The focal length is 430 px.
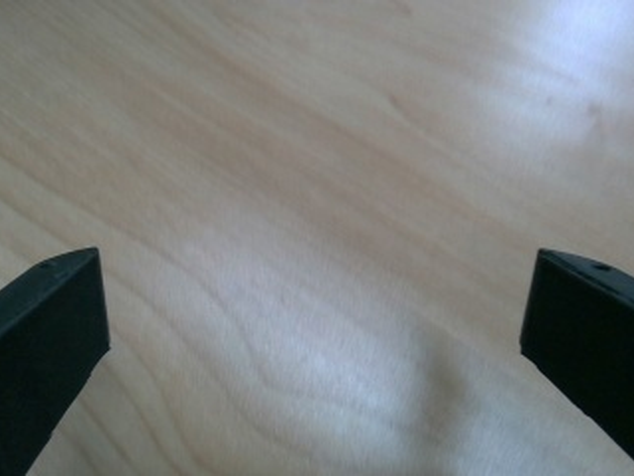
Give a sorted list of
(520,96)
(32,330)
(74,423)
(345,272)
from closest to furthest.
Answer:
(32,330) → (74,423) → (345,272) → (520,96)

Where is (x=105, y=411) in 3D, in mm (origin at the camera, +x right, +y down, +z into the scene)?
(-54, 44, 105)

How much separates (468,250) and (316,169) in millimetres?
55

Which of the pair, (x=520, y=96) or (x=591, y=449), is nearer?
(x=591, y=449)

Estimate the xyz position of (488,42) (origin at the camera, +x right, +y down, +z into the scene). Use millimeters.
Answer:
(70, -80, 183)

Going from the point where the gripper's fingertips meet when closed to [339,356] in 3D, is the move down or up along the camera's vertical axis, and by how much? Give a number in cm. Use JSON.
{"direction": "down", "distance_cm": 2.6}

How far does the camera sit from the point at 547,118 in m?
0.17

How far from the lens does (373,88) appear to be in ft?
0.54

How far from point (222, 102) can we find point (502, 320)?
0.12m

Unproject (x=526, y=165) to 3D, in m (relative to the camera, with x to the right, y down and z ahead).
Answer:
(0.071, -0.025, 0.156)

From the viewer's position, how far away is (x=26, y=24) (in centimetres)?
16.4

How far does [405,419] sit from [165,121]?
4.79 inches

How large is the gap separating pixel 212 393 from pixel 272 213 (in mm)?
57

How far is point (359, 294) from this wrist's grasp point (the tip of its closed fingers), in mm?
23

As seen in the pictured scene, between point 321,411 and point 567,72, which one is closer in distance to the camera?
point 321,411

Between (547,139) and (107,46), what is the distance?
17.0cm

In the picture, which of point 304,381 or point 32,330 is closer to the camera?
point 32,330

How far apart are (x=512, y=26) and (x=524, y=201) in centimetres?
8.8

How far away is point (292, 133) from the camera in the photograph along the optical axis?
0.15 m

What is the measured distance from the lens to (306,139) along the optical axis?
0.15 metres

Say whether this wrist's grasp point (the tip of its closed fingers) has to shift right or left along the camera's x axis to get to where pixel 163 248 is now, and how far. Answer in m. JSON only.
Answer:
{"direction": "left", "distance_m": 0.044}

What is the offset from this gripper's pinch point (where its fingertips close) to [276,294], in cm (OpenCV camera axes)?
(-1.0, 1.0, 1.2)

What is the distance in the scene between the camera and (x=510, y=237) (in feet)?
0.47

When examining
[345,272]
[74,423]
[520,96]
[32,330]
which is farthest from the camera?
[520,96]

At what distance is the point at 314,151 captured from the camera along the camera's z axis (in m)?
0.15

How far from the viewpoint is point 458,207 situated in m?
0.14

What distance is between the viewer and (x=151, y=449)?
10.2cm
